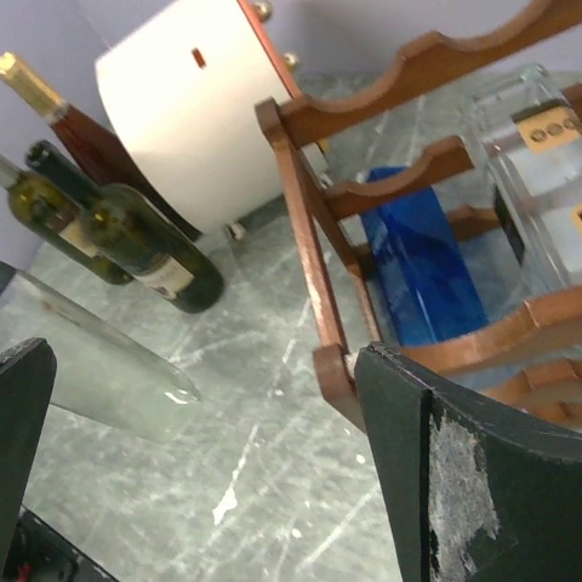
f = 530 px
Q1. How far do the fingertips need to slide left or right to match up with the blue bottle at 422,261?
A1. 18.4 centimetres right

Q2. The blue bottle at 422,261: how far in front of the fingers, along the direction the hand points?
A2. 24.4 centimetres

